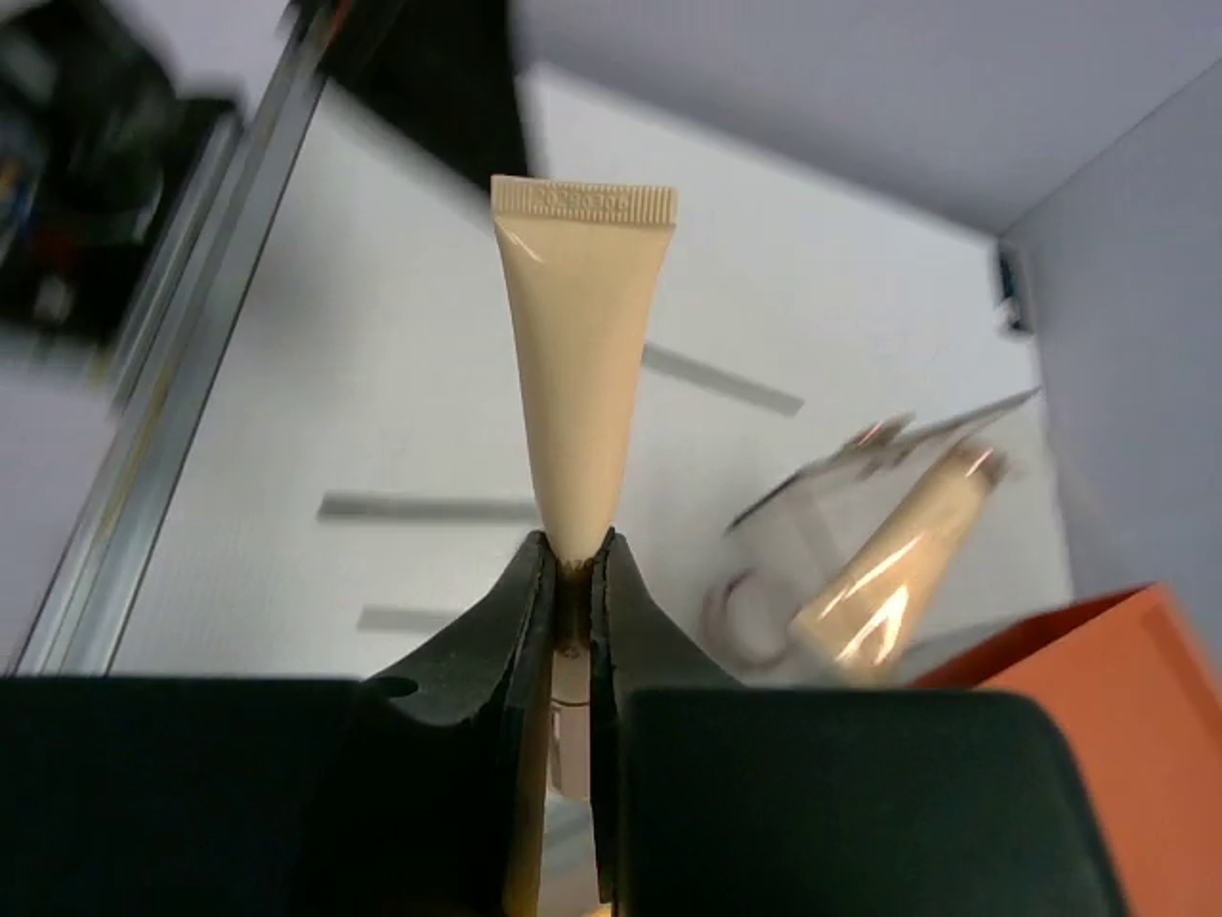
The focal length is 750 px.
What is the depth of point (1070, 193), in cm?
75.0
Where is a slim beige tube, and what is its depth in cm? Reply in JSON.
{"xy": [583, 247], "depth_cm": 11.1}
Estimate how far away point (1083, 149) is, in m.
0.720
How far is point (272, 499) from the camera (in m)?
0.450
